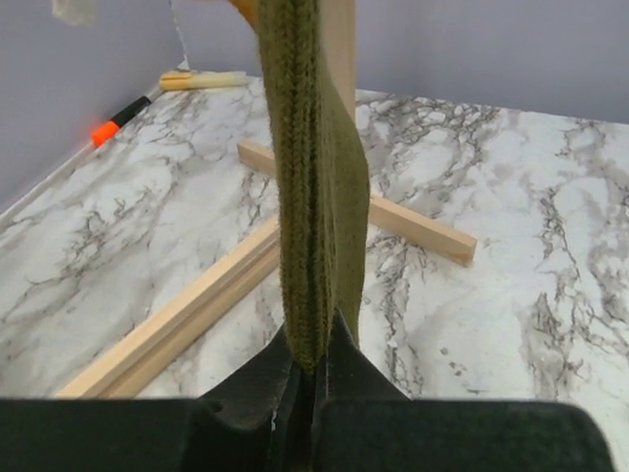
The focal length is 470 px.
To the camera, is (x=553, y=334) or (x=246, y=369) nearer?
(x=246, y=369)

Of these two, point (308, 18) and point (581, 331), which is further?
point (581, 331)

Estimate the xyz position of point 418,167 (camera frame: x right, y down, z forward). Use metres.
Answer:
(0.110, -0.073, 0.500)

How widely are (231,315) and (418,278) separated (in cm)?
15.4

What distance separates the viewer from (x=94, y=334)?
1.208ft

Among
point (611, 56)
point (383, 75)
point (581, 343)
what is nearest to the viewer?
point (581, 343)

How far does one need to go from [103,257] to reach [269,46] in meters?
0.410

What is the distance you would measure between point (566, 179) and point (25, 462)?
52.3 centimetres

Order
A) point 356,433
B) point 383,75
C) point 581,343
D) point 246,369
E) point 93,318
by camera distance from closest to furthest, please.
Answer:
point 356,433 → point 246,369 → point 581,343 → point 93,318 → point 383,75

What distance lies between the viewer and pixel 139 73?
65.5cm

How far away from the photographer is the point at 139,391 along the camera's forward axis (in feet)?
1.071

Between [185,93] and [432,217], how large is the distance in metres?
0.400

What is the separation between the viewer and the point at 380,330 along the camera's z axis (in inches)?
13.78

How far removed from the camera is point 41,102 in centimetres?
52.5

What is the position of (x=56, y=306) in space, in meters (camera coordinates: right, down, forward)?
(-0.210, 0.057, 0.392)

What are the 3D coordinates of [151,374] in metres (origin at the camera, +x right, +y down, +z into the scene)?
(-0.113, 0.096, 0.329)

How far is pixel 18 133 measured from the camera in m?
0.504

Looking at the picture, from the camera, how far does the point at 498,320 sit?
0.349m

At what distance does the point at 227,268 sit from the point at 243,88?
0.383m

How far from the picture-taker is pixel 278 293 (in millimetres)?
384

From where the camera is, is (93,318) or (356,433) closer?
(356,433)

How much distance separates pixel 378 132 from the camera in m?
0.556

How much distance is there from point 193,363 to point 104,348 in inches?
2.87
